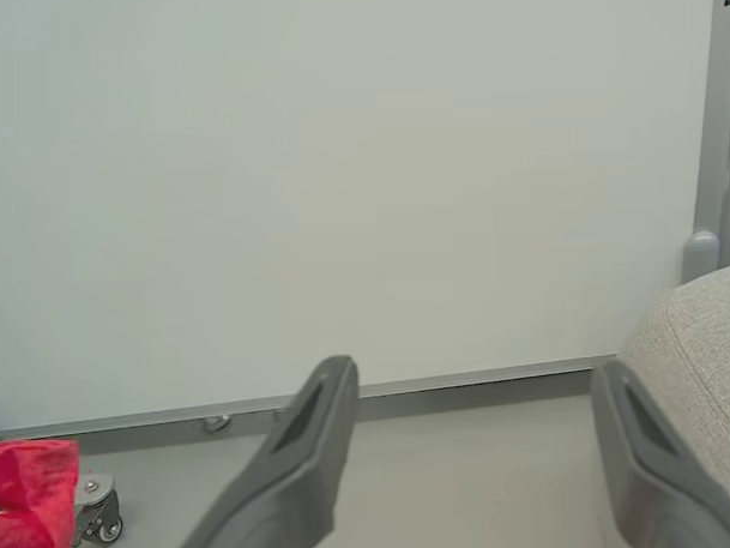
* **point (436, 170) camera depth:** 617 millimeters
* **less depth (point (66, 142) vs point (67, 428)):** point (66, 142)
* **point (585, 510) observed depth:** 597 millimeters
